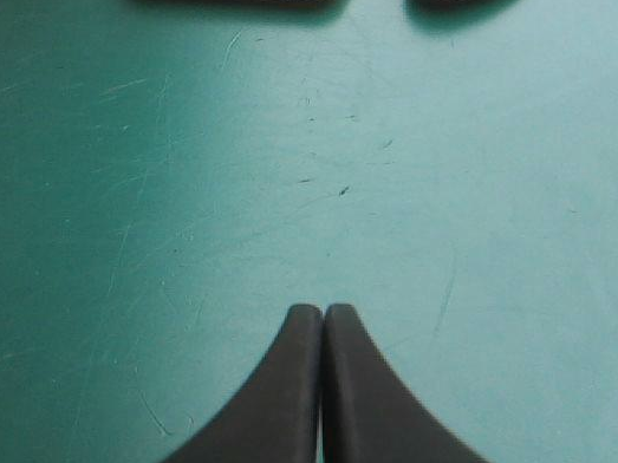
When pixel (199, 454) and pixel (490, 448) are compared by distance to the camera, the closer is pixel (199, 454).
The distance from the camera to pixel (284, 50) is 30 centimeters.
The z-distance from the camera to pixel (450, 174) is 27 centimeters.
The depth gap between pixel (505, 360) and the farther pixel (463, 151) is 4 centimeters.
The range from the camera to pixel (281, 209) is 26 centimeters.
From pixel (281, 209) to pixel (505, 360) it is 11 centimeters.
